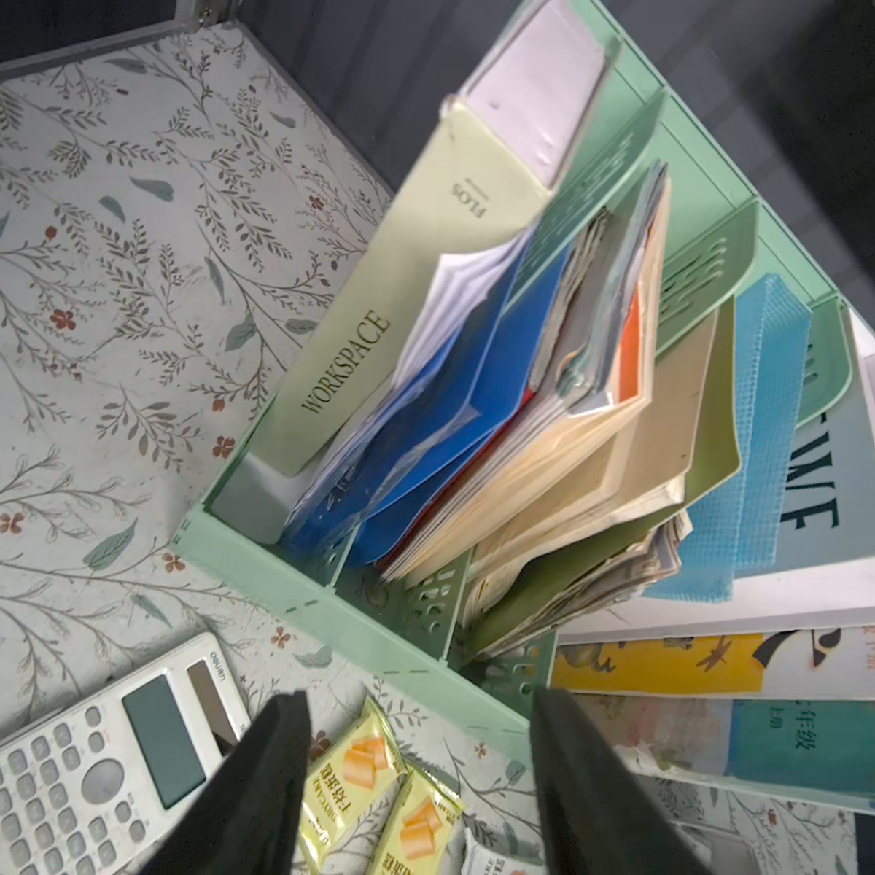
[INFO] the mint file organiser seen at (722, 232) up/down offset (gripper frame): 58 mm up.
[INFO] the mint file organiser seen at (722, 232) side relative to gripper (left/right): Right.
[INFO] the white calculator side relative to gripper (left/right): Left.
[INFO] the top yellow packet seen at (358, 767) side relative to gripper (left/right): Left.
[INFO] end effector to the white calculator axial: 76 mm.
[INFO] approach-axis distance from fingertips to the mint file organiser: 247 mm.
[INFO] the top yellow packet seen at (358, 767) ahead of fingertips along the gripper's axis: 129 mm.
